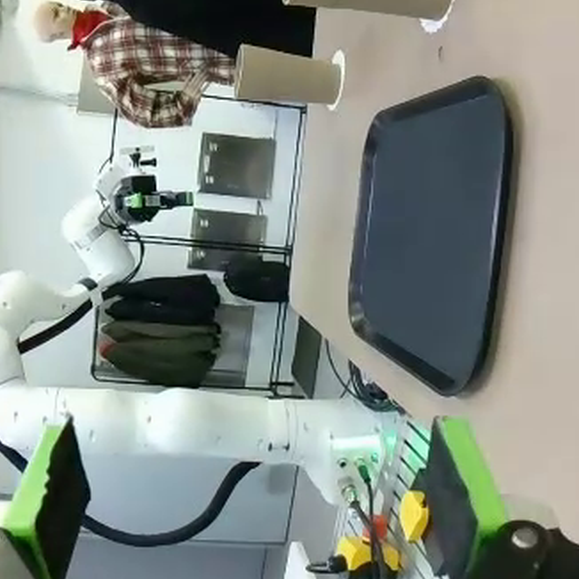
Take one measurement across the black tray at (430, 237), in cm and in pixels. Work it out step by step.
Real size ≈ 26.3 cm
Edges: (413, 371), (447, 87)
Size in the image = sqrt((447 - 413)^2 + (371 - 87)^2) = 286 px
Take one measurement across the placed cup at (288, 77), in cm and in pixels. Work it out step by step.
Real size ≈ 6.9 cm
Edges: (287, 99), (291, 55)
Size in the image = sqrt((291 - 287)^2 + (99 - 55)^2) = 44 px
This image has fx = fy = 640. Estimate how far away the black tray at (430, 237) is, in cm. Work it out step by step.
Distance from the camera = focal length * real size / size in the image = 640 * 26.3 / 286 = 58.9 cm
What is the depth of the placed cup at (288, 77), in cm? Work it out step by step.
Distance from the camera = focal length * real size / size in the image = 640 * 6.9 / 44 = 100.4 cm
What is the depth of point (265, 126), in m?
4.427
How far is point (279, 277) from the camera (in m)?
4.309
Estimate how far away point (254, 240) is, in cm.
450.7
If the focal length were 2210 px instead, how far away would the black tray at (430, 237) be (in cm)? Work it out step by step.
Distance from the camera = focal length * real size / size in the image = 2210 * 26.3 / 286 = 203.2 cm
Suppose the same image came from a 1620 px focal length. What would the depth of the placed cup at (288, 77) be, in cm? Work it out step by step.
Distance from the camera = focal length * real size / size in the image = 1620 * 6.9 / 44 = 254.0 cm
